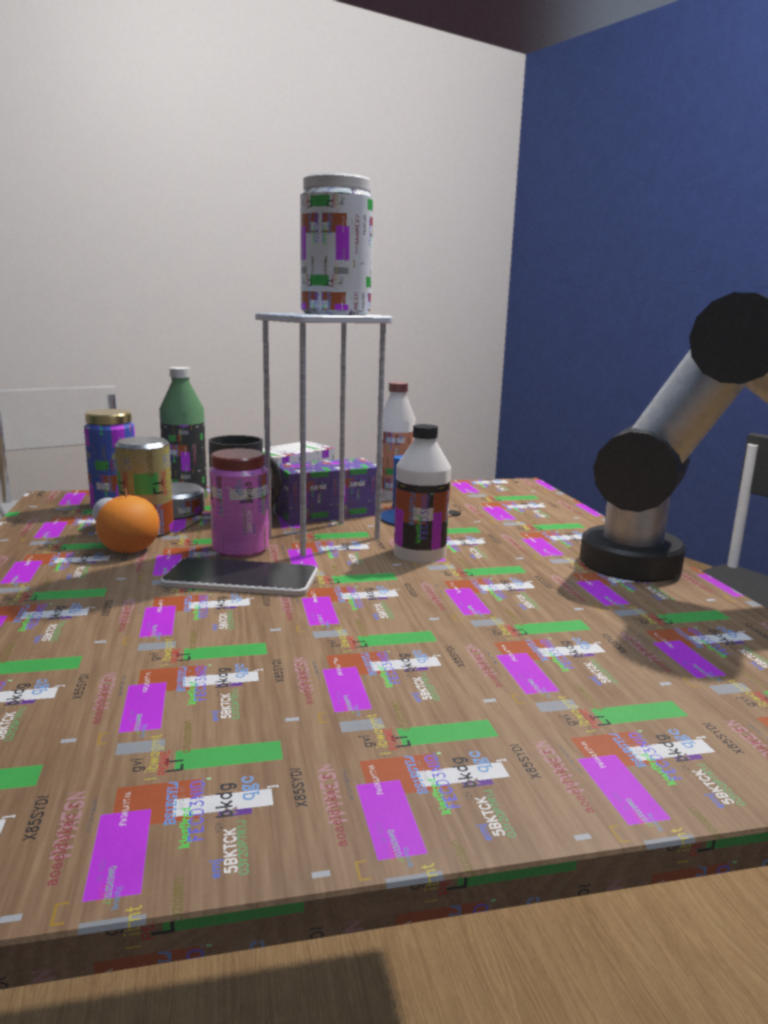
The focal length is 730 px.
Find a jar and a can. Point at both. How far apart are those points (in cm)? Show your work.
Jar: pixel (239, 502), depth ≈ 85.6 cm
Can: pixel (147, 475), depth ≈ 91.5 cm
Offset in the image plane ≈ 13.1 cm
Depth offset = 91.5 - 85.6 = 5.9 cm
Straight-line distance = √(offset in the image plane² + depth offset²) = √(13.1² + 5.9²) = 14.4 cm
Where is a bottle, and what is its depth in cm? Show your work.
Pixel: (184, 429)
Opposite edges: (179, 367), (184, 481)
Span in the image = √((184 - 179)² + (481 - 367)²) = 114 px
Physical span ≈ 16.9 cm
Depth = focal length × physical span / span in the image = 730 × 16.9 / 114 = 108.2 cm
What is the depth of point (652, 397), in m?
3.65
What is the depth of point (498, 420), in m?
4.60
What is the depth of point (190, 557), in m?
0.85
